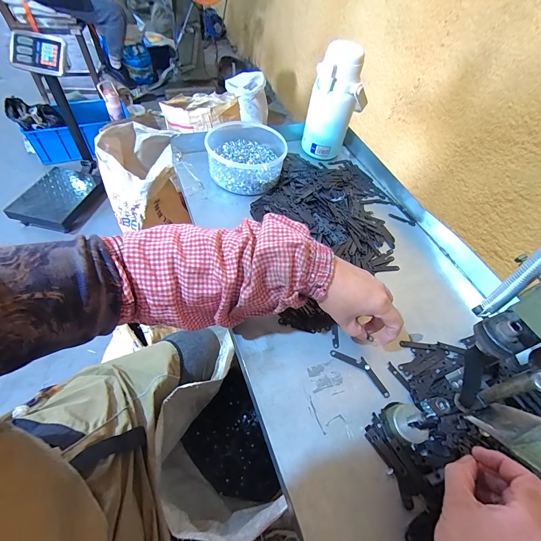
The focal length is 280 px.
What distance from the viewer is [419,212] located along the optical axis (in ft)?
1.797

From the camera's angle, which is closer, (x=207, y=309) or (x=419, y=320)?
(x=207, y=309)

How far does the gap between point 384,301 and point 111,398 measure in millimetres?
473

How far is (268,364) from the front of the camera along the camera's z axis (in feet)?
1.158

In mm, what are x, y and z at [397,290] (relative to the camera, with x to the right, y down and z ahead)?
(201, 32, 448)

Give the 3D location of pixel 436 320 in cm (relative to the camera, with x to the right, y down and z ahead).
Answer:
(24.4, 7.4, 41.5)

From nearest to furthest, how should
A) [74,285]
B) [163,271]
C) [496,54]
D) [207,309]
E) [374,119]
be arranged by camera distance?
[74,285]
[163,271]
[207,309]
[496,54]
[374,119]

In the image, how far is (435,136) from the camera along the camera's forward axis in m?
1.257

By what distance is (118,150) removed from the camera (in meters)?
1.087

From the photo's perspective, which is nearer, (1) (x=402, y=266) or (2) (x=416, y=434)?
(2) (x=416, y=434)

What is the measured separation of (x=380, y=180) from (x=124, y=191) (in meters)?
0.858

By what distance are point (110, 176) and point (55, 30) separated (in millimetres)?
1710

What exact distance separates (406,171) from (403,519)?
59.22 inches

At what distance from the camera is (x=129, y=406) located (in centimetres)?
48.9

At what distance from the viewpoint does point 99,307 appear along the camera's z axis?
0.840 ft

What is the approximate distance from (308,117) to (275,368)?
0.517 m

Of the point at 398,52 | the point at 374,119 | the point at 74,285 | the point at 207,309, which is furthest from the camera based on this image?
the point at 374,119

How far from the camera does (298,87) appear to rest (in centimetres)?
222.6

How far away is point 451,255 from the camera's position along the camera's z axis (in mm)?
497

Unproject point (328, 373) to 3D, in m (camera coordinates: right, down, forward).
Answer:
(0.073, 0.129, 0.355)

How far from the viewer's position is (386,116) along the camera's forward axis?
58.99 inches

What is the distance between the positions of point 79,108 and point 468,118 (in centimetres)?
231.5

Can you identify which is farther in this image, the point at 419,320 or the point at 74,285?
the point at 419,320
